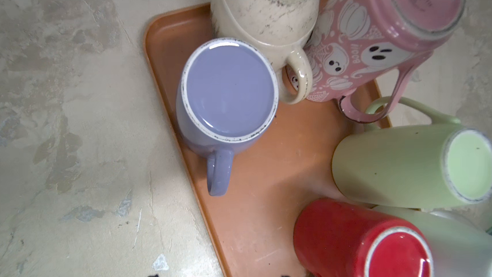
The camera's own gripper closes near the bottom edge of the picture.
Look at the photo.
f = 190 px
Prompt: What's the approach distance from the fingertips to the orange tray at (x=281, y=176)?
(1) 14 cm
(2) 6 cm
Response: (1) 14 cm

Prompt: The lavender ceramic mug at (x=227, y=94) — depth?
(1) 9 cm
(2) 5 cm
(3) 14 cm
Response: (3) 14 cm

Prompt: To grab the orange tray, do I steer left or right?
(1) right
(2) left
Response: (1) right

Prompt: aligned with the lavender ceramic mug at (x=227, y=94) within 4.5 cm?
(1) No
(2) Yes
Response: (1) No

